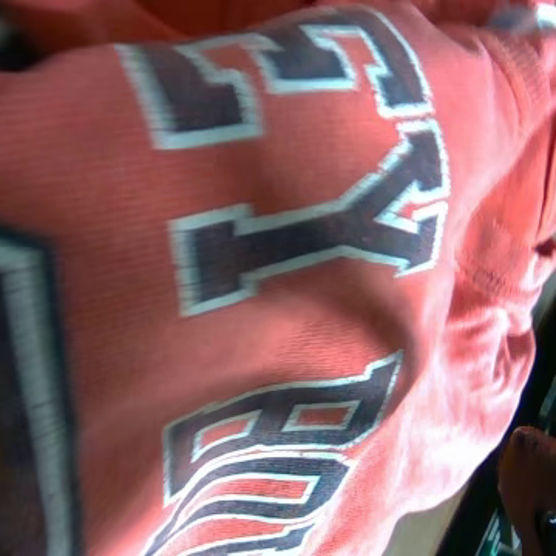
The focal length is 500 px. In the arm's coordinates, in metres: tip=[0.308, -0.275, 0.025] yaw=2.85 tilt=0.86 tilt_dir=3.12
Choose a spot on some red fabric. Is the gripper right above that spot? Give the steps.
Red fabric: pixel (23, 149)
Spot straight below the gripper: (262, 456)
Offset right in the picture ≈ -0.036 m
Offset up in the picture ≈ 0.056 m
Picture right, in the arm's axes = (cos(yaw), sin(yaw)) = (cos(2.85), sin(2.85)) = (-0.958, 0.287)
Picture up, in the arm's axes = (-sin(yaw), cos(yaw)) = (-0.287, -0.958)
Move = offset right × picture right + offset up × picture up = -0.036 × (-0.958, 0.287) + 0.056 × (-0.287, -0.958) = (0.018, -0.064) m
New position = tip + move = (0.308, -0.275) + (0.018, -0.064) = (0.326, -0.339) m
Distance to move = √(0.018² + (-0.064)²) = 0.066 m
Lined up (within 0.02 m)? 0.066 ≥ 0.02, so no
